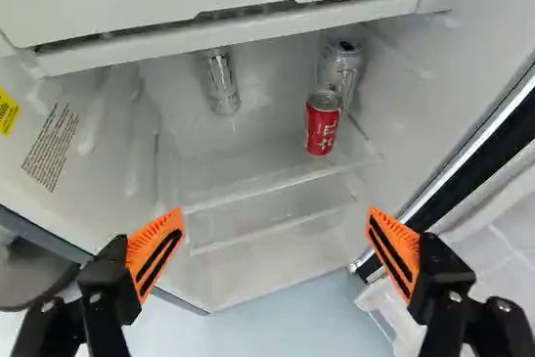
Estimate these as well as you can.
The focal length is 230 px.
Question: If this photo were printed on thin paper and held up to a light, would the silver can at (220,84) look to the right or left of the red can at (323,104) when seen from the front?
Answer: left

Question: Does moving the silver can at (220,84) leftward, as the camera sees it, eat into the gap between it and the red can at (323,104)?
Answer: no

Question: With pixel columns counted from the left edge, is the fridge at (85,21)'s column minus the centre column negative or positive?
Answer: negative

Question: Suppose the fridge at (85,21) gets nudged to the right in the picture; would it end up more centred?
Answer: yes

